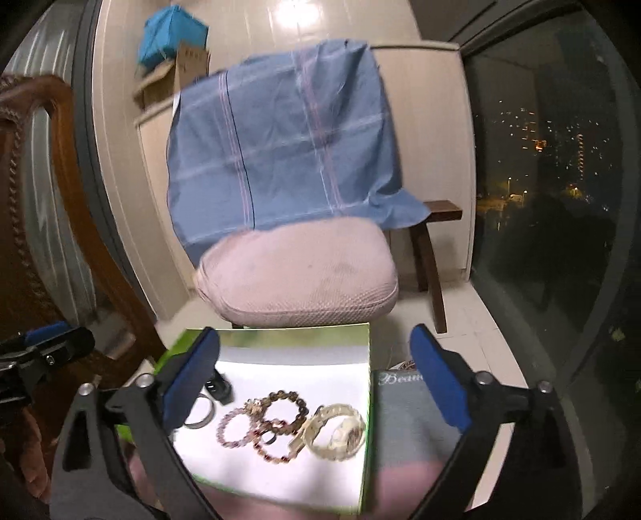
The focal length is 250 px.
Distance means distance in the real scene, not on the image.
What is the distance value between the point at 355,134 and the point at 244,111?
1.466ft

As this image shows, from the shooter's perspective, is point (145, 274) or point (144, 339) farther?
point (145, 274)

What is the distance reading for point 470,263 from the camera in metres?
1.026

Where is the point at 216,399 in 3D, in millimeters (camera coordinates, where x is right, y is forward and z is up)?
(-134, 275, -188)

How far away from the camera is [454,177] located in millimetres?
861

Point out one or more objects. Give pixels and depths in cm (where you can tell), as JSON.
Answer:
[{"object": "grey mat", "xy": [404, 416], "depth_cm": 21.3}, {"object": "carved wooden chair", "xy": [7, 213]}, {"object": "dark window", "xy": [552, 180]}, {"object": "pale watch", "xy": [338, 432], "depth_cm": 18.4}]

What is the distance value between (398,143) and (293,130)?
0.407 meters

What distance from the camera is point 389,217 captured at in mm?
738

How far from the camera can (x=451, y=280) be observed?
108.6 centimetres

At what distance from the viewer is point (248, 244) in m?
0.580

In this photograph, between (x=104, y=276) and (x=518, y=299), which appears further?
(x=518, y=299)

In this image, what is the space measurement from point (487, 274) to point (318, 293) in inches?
36.85

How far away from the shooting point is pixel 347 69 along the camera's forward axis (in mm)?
702

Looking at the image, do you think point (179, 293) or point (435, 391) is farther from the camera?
point (179, 293)

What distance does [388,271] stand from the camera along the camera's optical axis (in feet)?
1.275

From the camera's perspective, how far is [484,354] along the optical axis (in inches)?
27.16

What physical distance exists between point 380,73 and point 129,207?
1.288 metres

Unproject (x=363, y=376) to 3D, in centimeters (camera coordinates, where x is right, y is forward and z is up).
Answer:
(5.9, 28.2, -14.6)
